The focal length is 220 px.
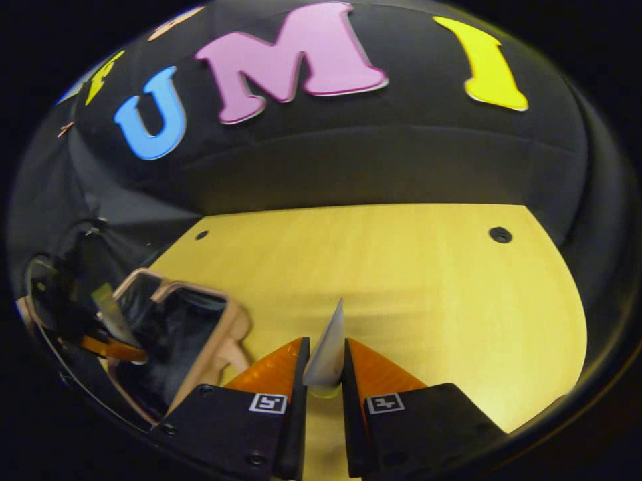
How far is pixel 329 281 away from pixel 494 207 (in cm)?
47.4

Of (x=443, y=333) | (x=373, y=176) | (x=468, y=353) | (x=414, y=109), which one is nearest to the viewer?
(x=468, y=353)

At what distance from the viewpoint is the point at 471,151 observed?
1.109ft

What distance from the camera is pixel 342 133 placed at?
38.8cm

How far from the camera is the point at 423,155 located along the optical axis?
15.25 inches

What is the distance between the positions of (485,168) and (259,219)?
2.148 feet

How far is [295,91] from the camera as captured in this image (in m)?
0.32

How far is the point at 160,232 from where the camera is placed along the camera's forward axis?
741mm

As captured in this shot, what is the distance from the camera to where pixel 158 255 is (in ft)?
2.29

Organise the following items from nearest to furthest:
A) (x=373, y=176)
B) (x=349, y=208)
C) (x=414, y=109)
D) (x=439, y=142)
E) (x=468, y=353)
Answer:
(x=468, y=353), (x=414, y=109), (x=439, y=142), (x=373, y=176), (x=349, y=208)

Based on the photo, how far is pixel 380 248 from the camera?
417 millimetres

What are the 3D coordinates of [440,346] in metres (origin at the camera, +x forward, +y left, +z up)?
(0.225, -0.162, -0.162)

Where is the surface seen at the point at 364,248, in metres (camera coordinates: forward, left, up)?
(0.428, -0.089, -0.021)

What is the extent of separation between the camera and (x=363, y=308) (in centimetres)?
31.5

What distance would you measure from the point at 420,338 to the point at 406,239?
0.767 feet

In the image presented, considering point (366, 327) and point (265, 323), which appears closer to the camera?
point (366, 327)

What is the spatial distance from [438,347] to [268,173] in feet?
1.82

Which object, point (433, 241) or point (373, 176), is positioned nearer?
point (433, 241)

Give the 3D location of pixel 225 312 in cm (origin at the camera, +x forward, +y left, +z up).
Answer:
(27.3, 13.8, -11.9)

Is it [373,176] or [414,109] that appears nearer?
[414,109]

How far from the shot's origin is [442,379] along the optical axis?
0.603 ft

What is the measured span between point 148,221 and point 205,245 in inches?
15.14

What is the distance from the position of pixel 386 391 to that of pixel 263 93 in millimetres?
513
